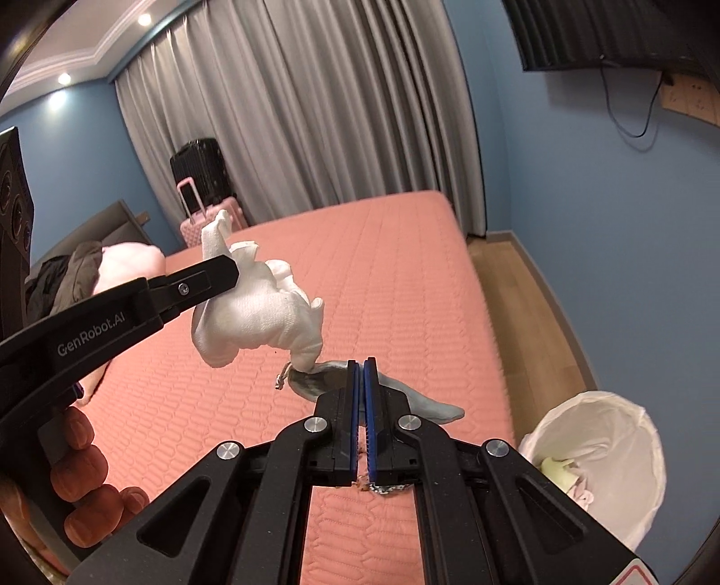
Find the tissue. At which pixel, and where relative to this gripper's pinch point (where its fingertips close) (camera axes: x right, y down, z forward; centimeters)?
(257, 314), offset (-4.8, -3.1, -0.6)

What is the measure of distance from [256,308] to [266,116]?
1.701 metres

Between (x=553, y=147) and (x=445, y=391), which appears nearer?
(x=445, y=391)

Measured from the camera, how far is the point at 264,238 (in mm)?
1167

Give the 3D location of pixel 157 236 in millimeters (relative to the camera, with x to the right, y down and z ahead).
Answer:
(-1721, -565, 1876)

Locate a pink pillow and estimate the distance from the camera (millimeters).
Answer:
[131,260], 951 millimeters

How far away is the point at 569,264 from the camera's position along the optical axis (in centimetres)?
84.4

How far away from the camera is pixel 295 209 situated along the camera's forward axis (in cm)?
167.0

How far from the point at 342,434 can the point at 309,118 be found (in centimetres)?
170.6

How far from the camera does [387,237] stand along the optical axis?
2.782 ft

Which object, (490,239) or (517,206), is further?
(490,239)

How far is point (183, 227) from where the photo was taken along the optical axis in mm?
1585

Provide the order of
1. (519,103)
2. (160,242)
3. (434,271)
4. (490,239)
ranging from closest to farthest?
(434,271), (519,103), (490,239), (160,242)

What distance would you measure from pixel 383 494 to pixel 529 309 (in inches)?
43.98

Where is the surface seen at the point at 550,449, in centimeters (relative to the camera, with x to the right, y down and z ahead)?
(30.8, 23.7, 32.8)

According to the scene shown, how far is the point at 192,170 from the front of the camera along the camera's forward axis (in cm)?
143.4

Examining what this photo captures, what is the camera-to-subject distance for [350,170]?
1.494 metres

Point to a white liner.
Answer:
[621, 432]

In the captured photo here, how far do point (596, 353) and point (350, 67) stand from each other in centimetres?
169.6

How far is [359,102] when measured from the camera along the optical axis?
121.2 centimetres
